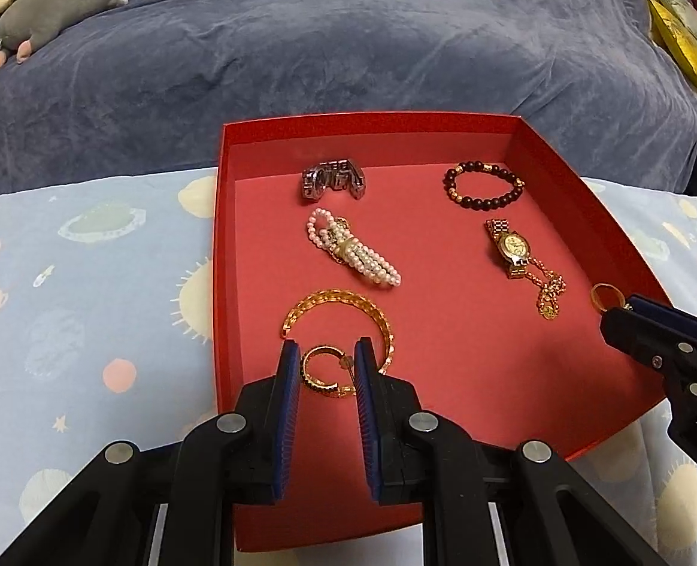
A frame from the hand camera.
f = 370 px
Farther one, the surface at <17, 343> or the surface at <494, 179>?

surface at <494, 179>

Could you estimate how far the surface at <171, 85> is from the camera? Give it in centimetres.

58.0

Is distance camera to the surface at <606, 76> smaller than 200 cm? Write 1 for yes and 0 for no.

1

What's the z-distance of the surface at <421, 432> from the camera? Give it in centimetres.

7.4

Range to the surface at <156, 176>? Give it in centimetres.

26.0

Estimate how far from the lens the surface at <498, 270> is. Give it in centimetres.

22.7

